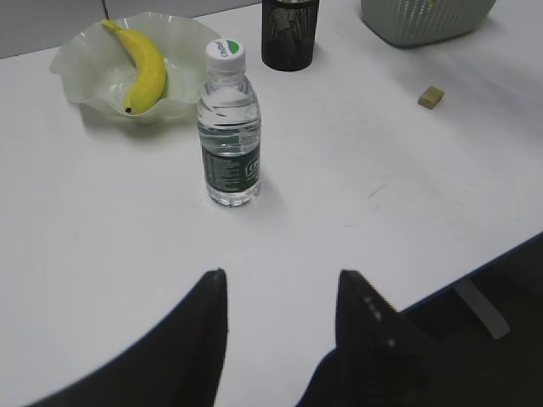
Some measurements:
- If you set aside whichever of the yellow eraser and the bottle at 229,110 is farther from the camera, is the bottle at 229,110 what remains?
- Yes.
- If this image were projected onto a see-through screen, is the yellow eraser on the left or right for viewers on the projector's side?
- Right.
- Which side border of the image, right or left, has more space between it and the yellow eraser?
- Left.
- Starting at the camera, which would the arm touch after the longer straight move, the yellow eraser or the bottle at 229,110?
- The yellow eraser.
